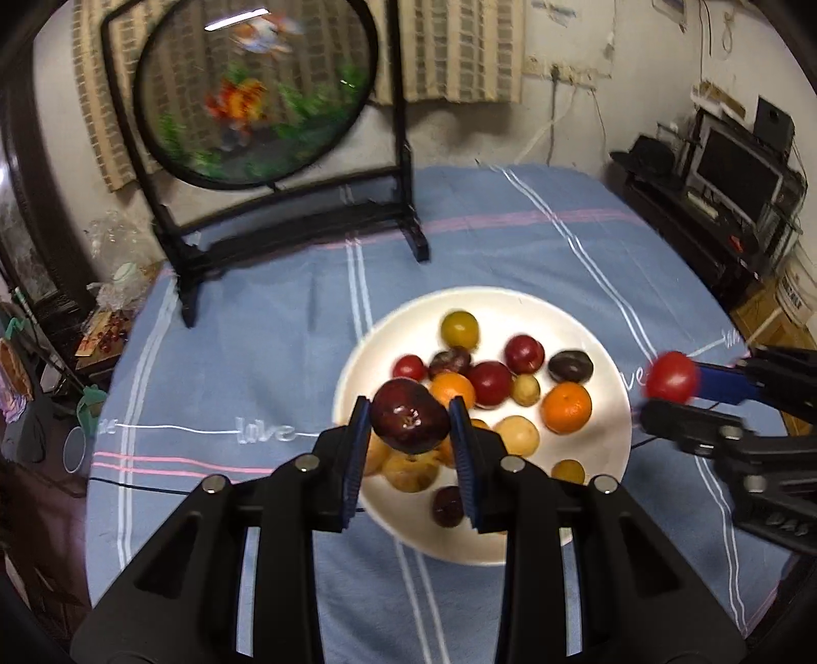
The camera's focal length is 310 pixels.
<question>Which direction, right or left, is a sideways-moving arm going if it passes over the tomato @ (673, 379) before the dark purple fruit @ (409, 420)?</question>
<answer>left</answer>
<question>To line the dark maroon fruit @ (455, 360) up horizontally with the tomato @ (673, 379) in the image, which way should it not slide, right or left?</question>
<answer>left</answer>
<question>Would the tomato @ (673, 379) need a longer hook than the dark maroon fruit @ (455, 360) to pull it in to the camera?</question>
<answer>no</answer>
